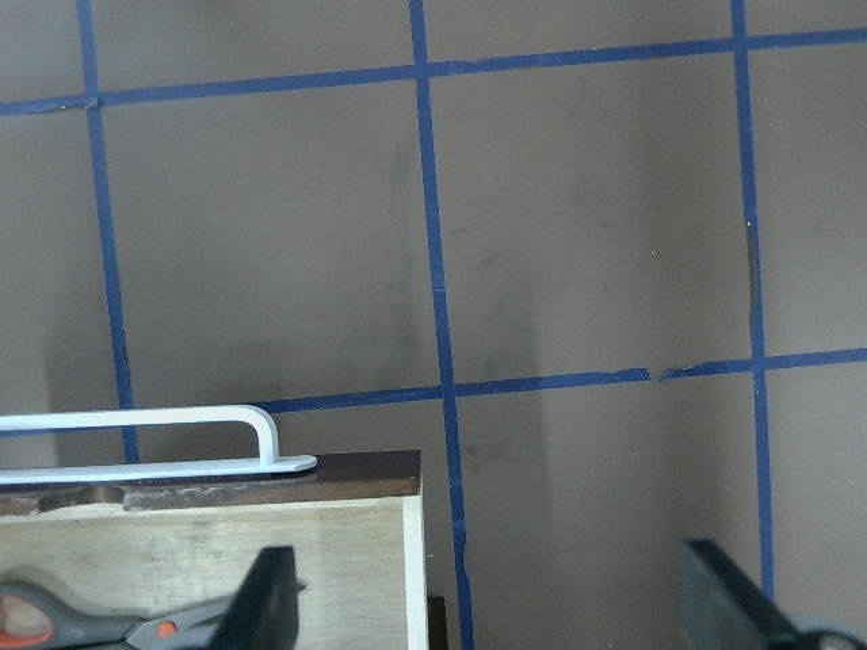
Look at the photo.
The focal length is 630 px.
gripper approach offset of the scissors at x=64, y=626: 18.5 cm
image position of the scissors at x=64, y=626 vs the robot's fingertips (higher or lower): lower
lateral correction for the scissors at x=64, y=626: left
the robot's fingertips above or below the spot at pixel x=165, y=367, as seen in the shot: below
